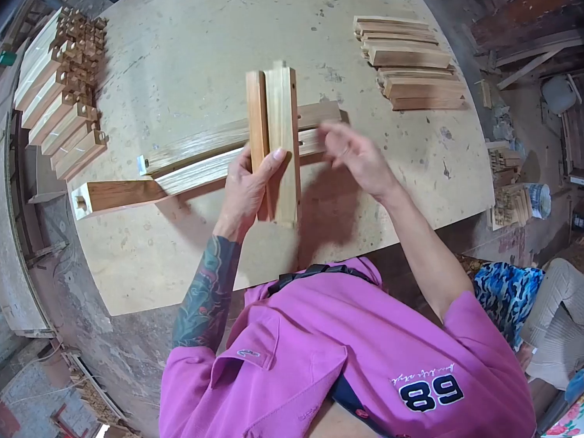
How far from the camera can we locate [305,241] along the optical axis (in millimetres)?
529

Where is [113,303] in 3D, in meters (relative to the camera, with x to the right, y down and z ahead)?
(-0.559, 0.252, 0.555)

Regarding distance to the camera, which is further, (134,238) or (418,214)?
(134,238)

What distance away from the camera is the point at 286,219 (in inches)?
13.65

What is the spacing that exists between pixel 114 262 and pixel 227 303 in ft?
1.483

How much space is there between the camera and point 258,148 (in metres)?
0.306

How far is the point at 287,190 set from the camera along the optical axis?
12.83 inches

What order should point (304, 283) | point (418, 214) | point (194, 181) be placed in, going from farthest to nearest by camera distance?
point (194, 181)
point (304, 283)
point (418, 214)

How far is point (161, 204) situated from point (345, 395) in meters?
0.534

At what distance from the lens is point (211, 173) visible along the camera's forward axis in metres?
0.466

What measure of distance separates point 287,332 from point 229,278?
0.383 ft

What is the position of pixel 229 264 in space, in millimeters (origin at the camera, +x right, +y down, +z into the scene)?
(-89, 64, 328)

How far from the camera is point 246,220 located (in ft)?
1.053

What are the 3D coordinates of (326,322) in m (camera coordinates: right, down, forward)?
(0.043, 0.132, 0.282)

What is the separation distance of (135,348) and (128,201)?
2222mm

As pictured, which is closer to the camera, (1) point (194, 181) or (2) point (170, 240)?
(1) point (194, 181)

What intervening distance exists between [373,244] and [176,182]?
1.514 feet

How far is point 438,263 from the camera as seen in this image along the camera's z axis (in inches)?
11.75

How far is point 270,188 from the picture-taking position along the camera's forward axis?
33.0 centimetres

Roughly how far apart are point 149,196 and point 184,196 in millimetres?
97

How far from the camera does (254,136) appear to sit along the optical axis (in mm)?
303

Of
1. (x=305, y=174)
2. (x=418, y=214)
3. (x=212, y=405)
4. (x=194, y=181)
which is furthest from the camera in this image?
(x=305, y=174)
